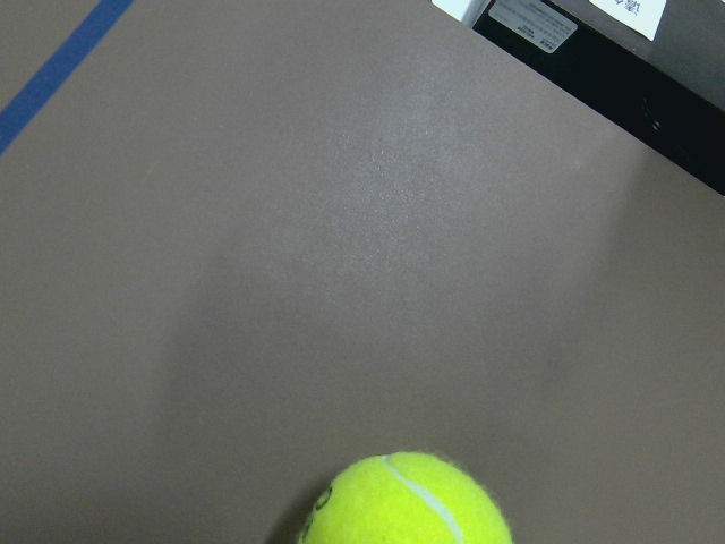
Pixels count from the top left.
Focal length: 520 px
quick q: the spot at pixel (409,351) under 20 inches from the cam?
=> yep
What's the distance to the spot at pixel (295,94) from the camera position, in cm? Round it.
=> about 22 centimeters
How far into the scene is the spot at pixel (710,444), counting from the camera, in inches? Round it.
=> about 10 inches
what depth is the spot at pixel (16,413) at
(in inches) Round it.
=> about 7 inches
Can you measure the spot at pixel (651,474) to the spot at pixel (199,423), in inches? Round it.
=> about 8 inches
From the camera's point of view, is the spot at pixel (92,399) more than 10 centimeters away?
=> yep
